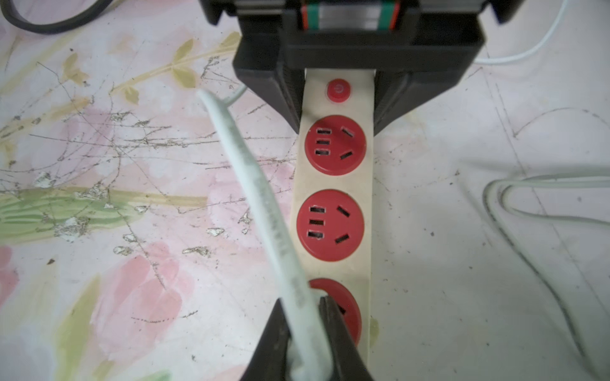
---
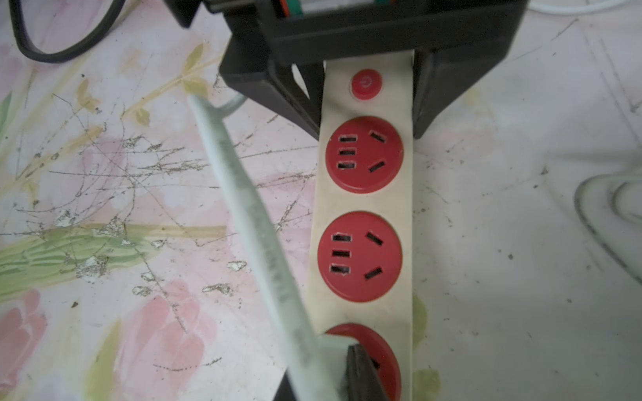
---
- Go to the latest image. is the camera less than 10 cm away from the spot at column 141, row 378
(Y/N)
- N
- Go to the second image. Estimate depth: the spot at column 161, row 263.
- That's 17.9 cm.
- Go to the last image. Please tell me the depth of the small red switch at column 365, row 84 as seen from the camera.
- Approximately 13.5 cm.
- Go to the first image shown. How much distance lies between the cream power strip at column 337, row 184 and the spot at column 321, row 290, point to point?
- My estimate is 5.1 cm.
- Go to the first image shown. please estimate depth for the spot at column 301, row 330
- The camera is 6.7 cm from the spot at column 301, row 330.
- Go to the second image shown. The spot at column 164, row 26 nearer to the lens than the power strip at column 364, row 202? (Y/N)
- N
